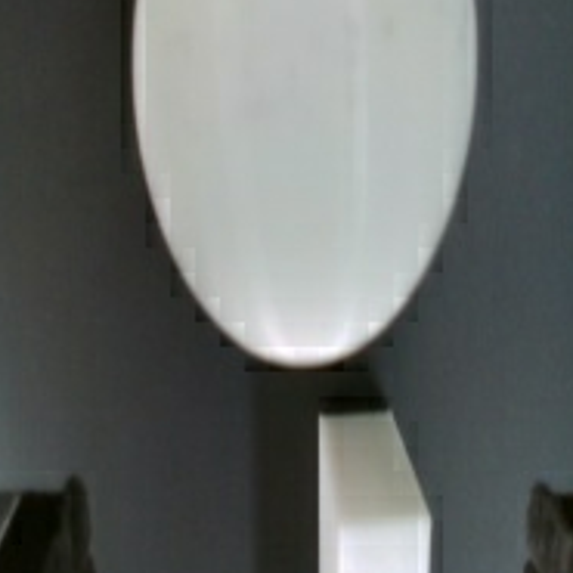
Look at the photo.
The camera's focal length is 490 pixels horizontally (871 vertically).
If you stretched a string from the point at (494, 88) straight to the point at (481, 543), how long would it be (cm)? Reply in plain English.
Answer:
It comes to 7.4cm.
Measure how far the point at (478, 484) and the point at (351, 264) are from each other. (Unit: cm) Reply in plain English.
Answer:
It's about 8.5cm.
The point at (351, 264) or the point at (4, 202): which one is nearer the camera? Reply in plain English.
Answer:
the point at (351, 264)
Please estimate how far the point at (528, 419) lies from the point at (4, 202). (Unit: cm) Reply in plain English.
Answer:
About 14.3cm, straight-line.
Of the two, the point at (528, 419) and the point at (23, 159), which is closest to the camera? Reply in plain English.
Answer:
The point at (23, 159).
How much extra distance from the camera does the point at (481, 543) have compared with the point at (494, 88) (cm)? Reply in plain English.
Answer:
2.3cm farther.
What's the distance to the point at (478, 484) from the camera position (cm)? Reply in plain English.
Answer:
Somewhere near 14.3cm.
